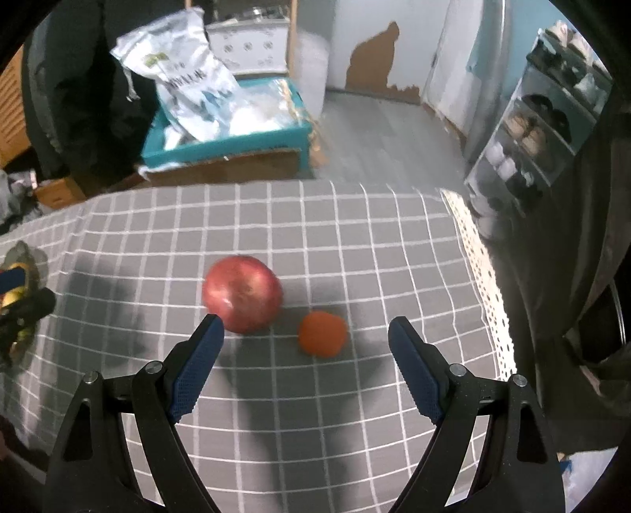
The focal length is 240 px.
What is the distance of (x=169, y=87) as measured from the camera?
1.145 ft

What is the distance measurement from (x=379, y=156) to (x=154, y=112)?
0.884 metres

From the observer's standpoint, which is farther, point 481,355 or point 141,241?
point 141,241

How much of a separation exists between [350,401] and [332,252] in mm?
165

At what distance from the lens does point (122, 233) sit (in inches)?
10.41

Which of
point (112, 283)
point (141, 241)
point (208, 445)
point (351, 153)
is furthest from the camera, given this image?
point (351, 153)

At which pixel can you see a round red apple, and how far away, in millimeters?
[243,294], 193 millimeters

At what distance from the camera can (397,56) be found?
3.502ft

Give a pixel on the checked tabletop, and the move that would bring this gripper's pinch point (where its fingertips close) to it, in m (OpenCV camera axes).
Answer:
(355, 245), offset (0.059, -0.048, 0.156)

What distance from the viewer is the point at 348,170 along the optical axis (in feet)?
2.962

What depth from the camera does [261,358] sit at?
8.75 inches

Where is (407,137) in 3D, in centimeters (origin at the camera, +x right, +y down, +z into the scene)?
(54.1, -62.2, 109.7)

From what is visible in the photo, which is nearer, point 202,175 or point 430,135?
point 202,175

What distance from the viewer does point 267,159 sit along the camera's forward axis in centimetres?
46.8

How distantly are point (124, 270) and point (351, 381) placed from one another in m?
0.293

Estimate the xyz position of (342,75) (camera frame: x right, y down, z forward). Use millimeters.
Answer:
(238, -1131, 1219)

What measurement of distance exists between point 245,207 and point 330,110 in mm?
1168

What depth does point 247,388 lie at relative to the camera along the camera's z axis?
0.672 feet

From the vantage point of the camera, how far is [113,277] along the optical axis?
0.778ft
